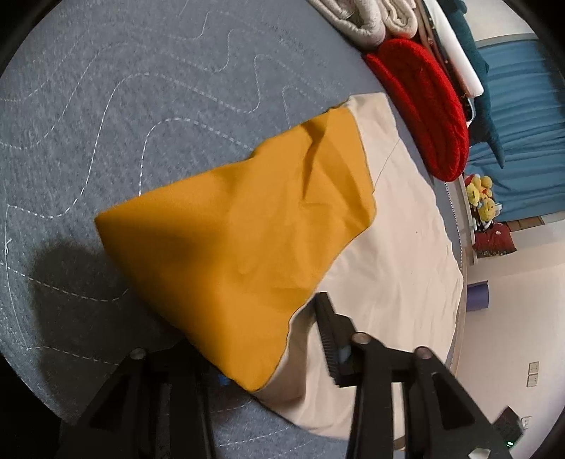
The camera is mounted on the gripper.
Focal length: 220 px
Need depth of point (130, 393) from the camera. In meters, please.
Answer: 0.04 meters
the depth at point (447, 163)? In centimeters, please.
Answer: 59 centimeters
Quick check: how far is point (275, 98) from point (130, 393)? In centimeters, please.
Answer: 23 centimeters
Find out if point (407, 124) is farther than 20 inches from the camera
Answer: yes
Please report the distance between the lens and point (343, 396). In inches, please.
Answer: 5 inches
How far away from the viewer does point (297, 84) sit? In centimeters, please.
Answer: 20 centimeters
